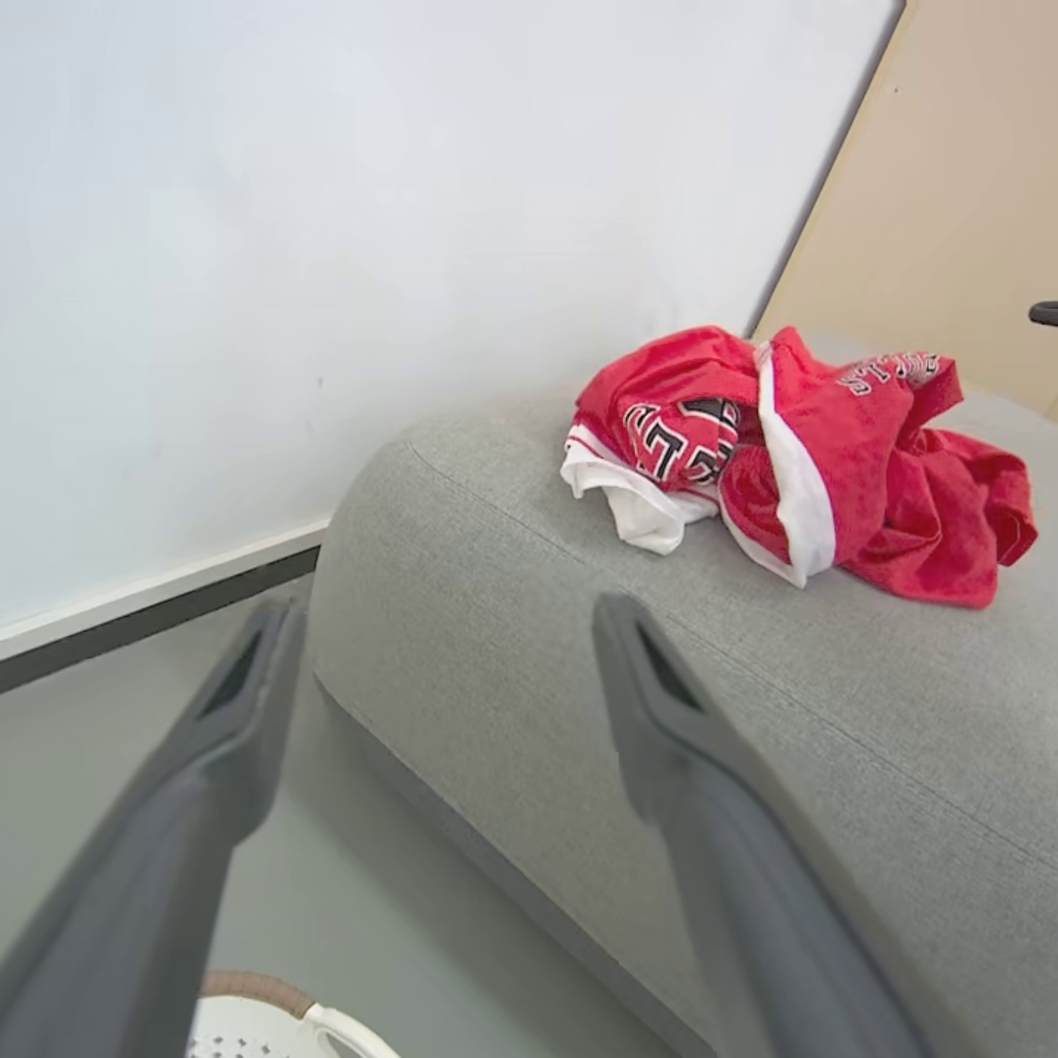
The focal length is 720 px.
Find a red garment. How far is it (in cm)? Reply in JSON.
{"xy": [883, 497], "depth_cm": 39.5}
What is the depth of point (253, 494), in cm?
75.7
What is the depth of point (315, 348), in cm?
71.2
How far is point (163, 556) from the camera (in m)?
0.71
